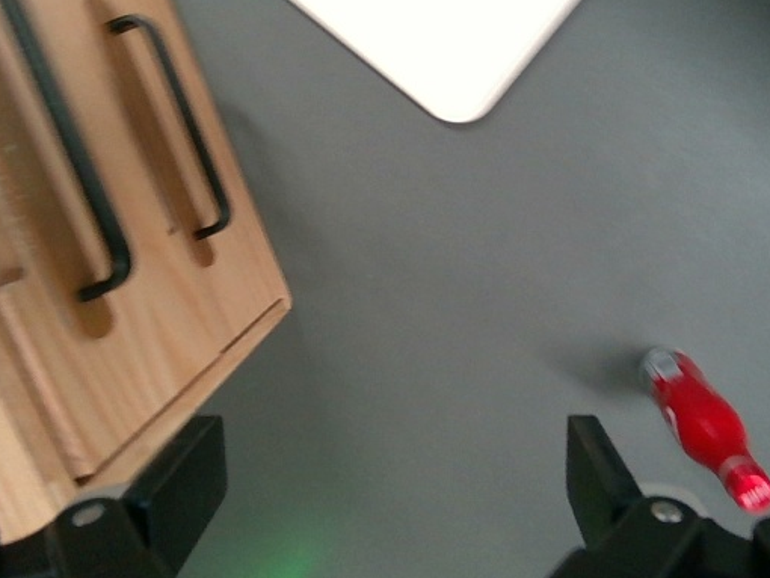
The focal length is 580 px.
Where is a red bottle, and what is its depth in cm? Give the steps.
Location: (705, 423)
Edge pixels: (684, 450), (733, 409)
Span in the image = sqrt((733 - 684)^2 + (450 - 409)^2) = 64 px
Real span: about 5.2 cm
Distance from the camera = focal length * real span / span in the image = 580 * 5.2 / 64 = 47.1 cm
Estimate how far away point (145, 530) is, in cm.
10.7
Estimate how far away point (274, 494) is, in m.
0.63
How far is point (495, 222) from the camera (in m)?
0.55
